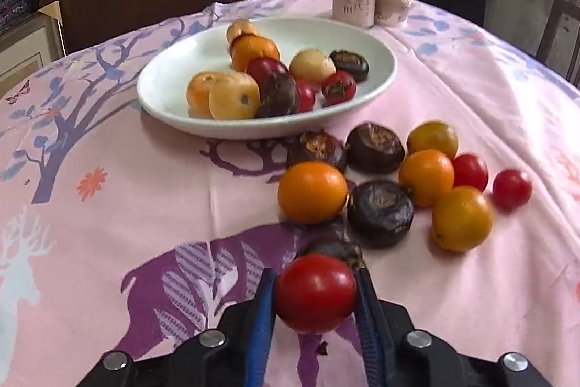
1. Camera distance of the dark purple fruit at <314, 146>? In mm, please. Return JSON.
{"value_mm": 213}
2. How wide is the red tomato at <314, 295>, for grasping purposes? In mm, please. Return JSON.
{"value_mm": 29}
3. which is deeper the red tomato at <314, 295> or the white plate at <163, 82>
Return JSON.
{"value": "white plate"}
4. Kindly provide the distance between the dark purple fruit at <314, 146> and the white plate at <163, 82>. In mm, please. Return JSON.
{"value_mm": 189}
